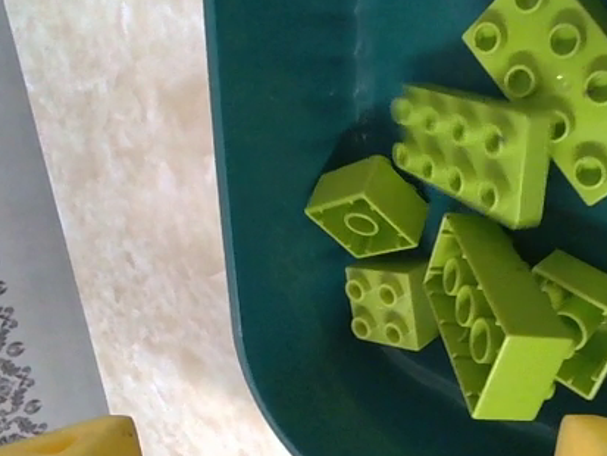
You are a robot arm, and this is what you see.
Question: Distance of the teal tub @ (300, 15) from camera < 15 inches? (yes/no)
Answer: yes

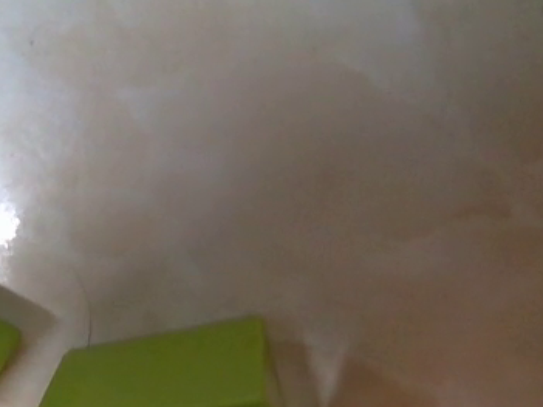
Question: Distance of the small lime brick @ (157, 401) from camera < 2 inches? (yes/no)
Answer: no

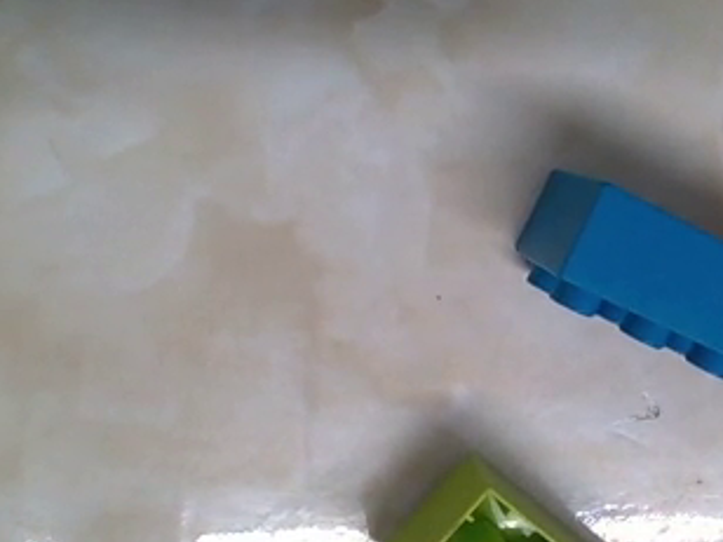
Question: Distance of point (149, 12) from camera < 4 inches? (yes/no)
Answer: no

